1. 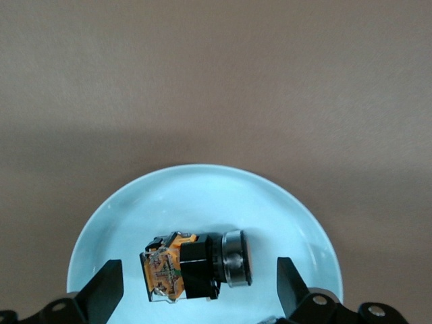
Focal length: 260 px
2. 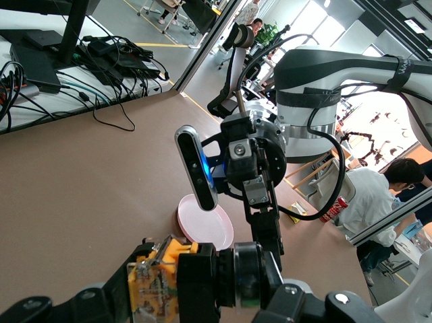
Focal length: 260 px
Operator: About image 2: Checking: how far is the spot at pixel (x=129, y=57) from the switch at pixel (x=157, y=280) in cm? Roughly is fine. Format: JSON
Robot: {"answer_cm": 116}
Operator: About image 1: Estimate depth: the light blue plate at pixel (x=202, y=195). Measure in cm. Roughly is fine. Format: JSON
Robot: {"answer_cm": 18}
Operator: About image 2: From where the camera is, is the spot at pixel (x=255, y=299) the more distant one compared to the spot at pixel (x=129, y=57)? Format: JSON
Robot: {"answer": false}
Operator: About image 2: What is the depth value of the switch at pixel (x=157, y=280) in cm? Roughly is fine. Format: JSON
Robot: {"answer_cm": 12}
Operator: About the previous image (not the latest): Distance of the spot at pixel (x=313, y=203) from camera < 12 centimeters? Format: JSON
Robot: {"answer": false}
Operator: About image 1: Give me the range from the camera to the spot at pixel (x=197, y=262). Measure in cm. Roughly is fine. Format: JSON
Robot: {"answer_cm": 16}
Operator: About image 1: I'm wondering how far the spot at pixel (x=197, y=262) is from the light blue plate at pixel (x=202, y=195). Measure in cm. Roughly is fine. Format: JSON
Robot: {"answer_cm": 4}
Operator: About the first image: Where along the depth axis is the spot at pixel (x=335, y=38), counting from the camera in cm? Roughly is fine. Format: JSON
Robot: {"answer_cm": 17}
